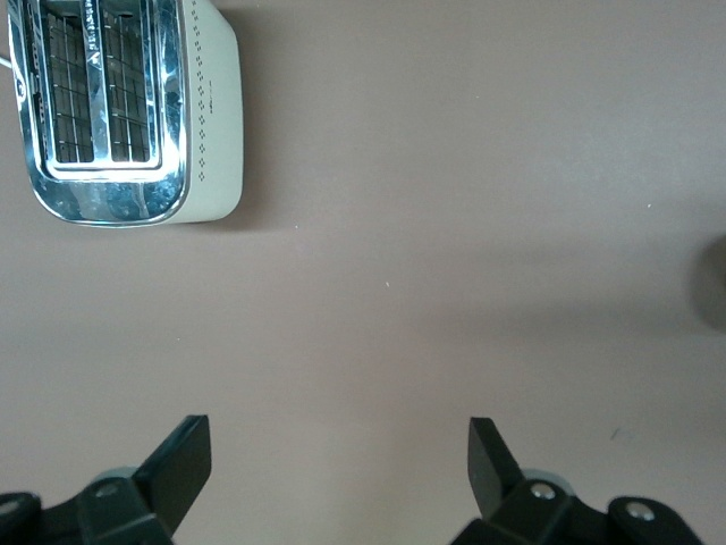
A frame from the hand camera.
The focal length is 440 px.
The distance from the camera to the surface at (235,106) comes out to 0.503 m.
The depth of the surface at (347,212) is 0.565 m.
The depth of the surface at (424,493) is 0.618 m.
